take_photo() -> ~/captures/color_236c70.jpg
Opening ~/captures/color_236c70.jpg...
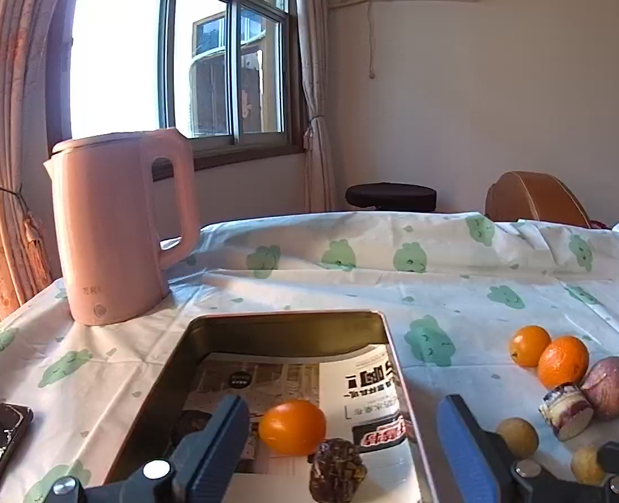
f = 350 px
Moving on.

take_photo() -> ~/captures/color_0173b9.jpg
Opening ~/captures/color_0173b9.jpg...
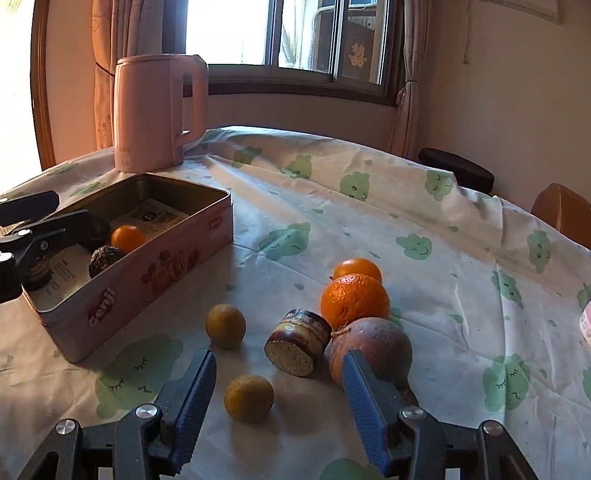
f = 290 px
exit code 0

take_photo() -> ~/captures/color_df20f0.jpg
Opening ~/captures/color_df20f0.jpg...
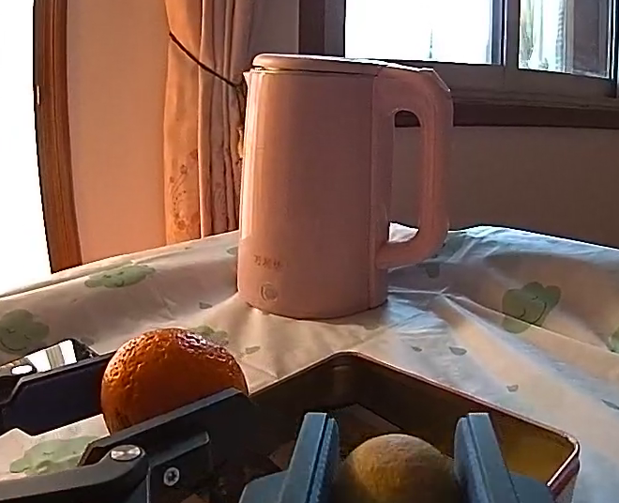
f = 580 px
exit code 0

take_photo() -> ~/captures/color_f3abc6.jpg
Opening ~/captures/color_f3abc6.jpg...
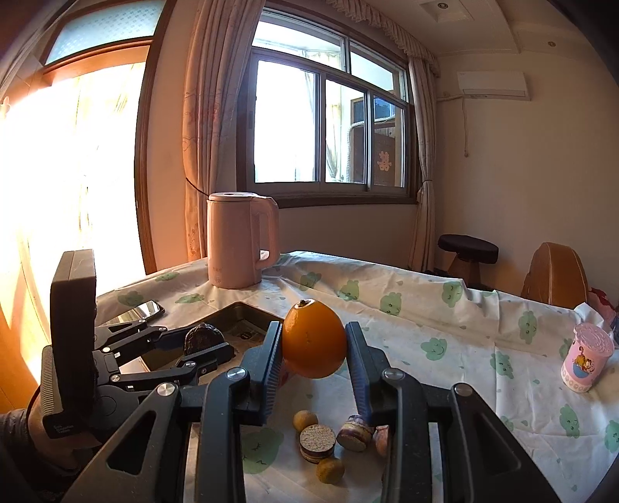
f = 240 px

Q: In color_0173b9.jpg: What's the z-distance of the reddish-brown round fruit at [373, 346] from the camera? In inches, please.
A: 5.2 inches
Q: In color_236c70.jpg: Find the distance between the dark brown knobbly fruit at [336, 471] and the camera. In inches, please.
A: 5.3 inches
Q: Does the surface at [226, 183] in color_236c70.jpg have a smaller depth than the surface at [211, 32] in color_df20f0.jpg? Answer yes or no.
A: no
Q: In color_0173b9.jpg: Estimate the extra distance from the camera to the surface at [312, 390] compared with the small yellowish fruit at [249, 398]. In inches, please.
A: 1.1 inches
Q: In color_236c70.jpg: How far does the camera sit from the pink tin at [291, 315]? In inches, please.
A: 10.0 inches
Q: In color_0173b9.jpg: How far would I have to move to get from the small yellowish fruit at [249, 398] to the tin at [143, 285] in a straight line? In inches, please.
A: 4.7 inches
